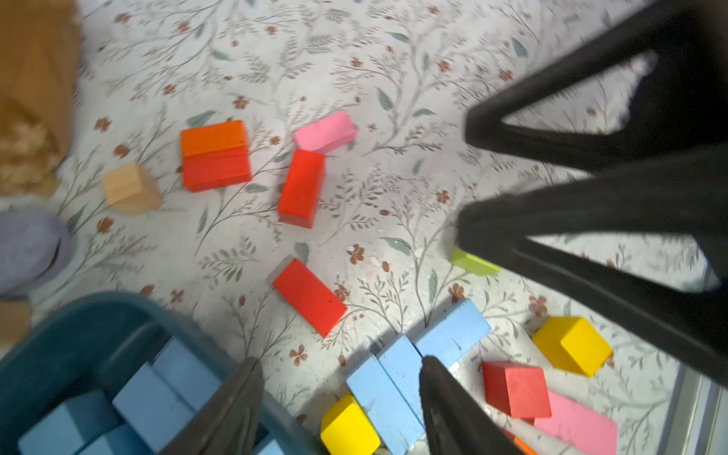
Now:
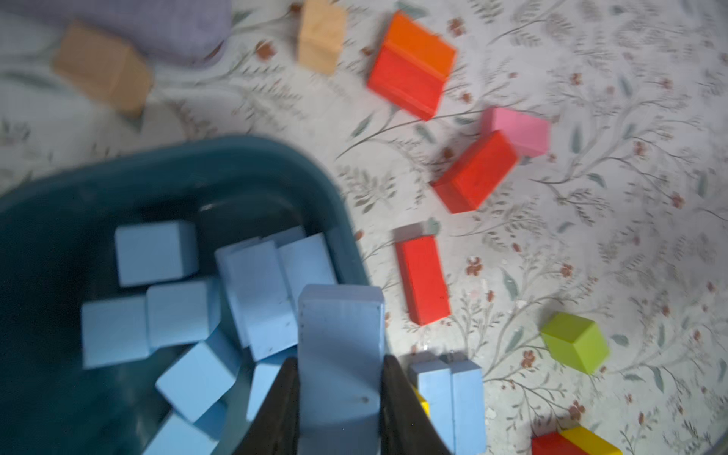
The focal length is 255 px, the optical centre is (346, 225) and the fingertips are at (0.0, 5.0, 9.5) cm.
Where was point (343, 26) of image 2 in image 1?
[143, 172]
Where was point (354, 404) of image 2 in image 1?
out of view
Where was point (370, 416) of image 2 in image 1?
out of view
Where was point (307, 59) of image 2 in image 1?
[133, 209]
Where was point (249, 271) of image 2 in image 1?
[138, 401]
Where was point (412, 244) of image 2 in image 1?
[283, 277]
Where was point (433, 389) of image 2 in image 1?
[370, 384]
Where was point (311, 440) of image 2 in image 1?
out of view
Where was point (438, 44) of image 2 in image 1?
[225, 127]
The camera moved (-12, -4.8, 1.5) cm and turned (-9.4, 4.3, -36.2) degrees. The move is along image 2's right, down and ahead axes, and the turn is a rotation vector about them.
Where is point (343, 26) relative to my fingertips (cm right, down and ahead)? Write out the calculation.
Match in image 1: (143, 172)
Lens distortion: small
Corrected for the turn = (143, 172) rotated by (9.4, -4.3, 36.2) degrees = (187, -13)
Disparity in x = 187 - 343 = -156 px
Pixels from centre = 187 - 346 = -159 px
Depth = (focal length * move right - pixels from centre * move ahead) / disparity = (255 * (-12) - (-159) * 1.5) / (-156) = (-3060 - (-238.5)) / (-156) = -2821.5 / (-156) = 18.1 cm
Right of the camera ~ -0.2 cm
Down from the camera ~ -13.2 cm
From the fingertips = (right, down, depth) - fingertips = (-0.2, -13.2, 18.1) - (0.0, 5.0, 9.5) = (-0.2, -18.2, 8.6) cm
Between the fingers? no
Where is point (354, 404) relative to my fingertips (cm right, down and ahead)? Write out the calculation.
Match in image 1: out of view, so can't triangulate
Depth by eye ~ 7.7 cm
Right of the camera ~ 0.2 cm
Down from the camera ~ 5.0 cm
From the fingertips = (right, down, depth) - fingertips = (0.2, 5.0, 7.7) - (0.0, 5.0, 9.5) = (0.2, 0.0, -1.8) cm
Between the fingers? yes
